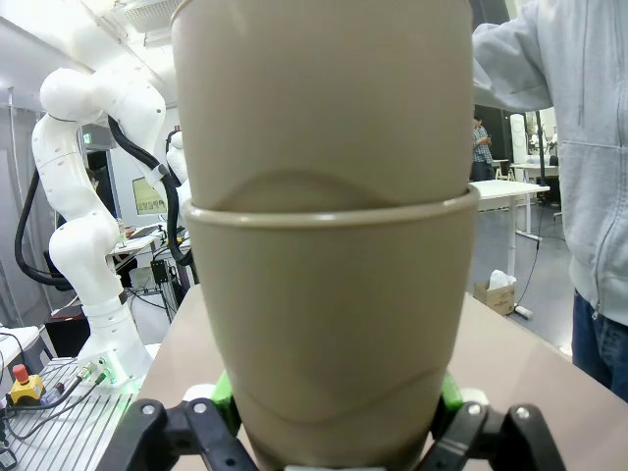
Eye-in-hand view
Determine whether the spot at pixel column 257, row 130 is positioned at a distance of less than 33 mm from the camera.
no
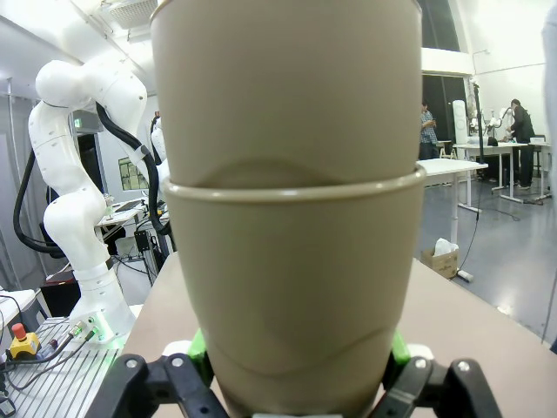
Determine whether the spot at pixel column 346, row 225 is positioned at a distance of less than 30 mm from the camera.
no
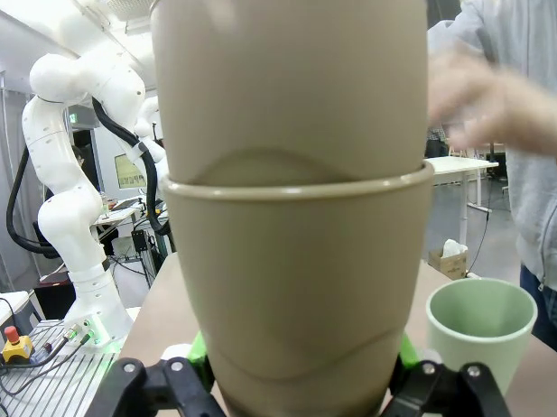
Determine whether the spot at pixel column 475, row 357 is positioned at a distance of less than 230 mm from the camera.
yes
